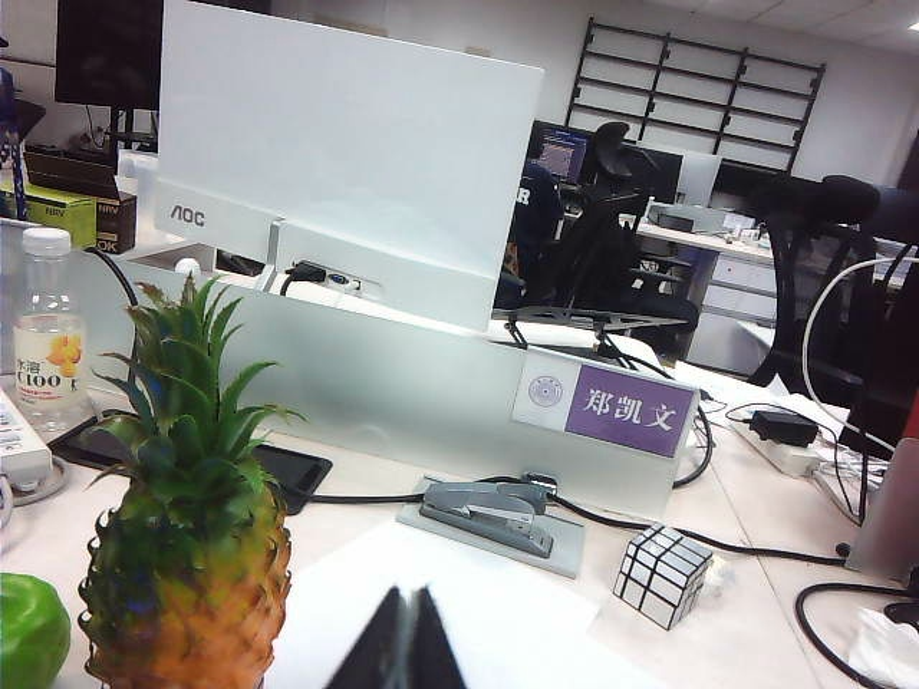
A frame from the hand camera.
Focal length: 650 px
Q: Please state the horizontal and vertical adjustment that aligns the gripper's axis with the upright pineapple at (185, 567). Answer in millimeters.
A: left 124, down 164
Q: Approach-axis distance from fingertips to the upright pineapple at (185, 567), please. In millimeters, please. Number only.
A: 138
